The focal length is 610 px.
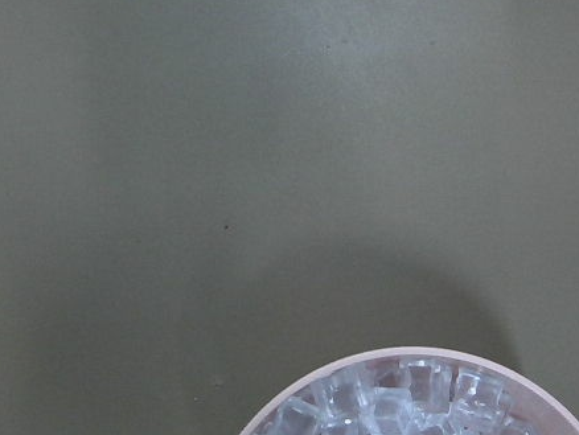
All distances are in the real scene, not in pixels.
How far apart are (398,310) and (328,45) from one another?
0.17 meters

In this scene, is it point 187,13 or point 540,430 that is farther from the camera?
point 187,13

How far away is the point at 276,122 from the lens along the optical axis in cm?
38.0

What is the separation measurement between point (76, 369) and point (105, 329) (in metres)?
0.03

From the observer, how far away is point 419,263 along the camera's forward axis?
1.216 ft

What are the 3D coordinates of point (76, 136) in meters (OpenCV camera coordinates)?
(-0.131, -0.050, 0.383)

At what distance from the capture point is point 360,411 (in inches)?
11.50

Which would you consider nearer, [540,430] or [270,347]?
[540,430]

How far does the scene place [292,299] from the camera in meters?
0.37

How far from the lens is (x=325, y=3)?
0.39 meters

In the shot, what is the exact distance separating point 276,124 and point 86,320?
0.17 meters

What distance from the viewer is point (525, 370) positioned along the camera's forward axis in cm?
36.3

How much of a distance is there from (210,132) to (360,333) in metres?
0.15

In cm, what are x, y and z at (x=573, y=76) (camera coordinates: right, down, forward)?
(17.7, -8.8, 37.6)

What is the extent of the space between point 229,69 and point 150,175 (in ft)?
0.27

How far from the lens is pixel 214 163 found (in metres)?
0.38

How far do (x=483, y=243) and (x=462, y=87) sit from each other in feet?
0.32

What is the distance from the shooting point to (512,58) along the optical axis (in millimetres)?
378

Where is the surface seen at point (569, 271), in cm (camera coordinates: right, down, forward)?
(17.1, 3.3, 36.7)

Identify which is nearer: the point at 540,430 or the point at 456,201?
the point at 540,430

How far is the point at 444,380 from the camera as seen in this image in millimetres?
293
